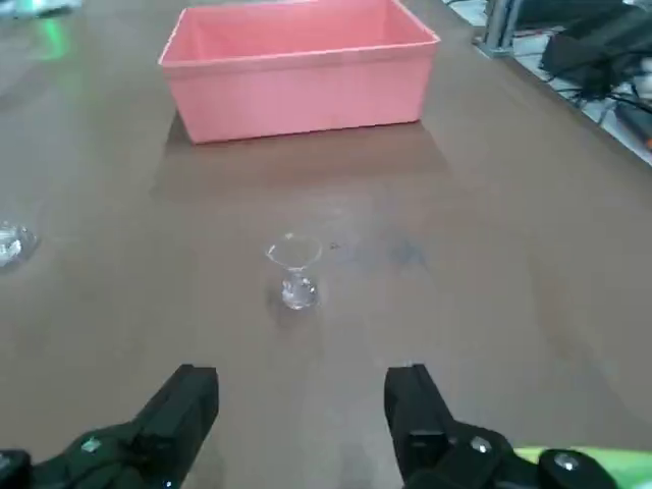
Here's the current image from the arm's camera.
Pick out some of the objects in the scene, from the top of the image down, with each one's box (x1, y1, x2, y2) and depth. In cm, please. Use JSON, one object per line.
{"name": "pink plastic bin", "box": [159, 0, 439, 143], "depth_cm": 43.7}
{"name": "black electronic device", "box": [541, 4, 652, 98], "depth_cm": 55.8}
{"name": "small clear glass cup", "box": [266, 233, 322, 311], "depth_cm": 35.5}

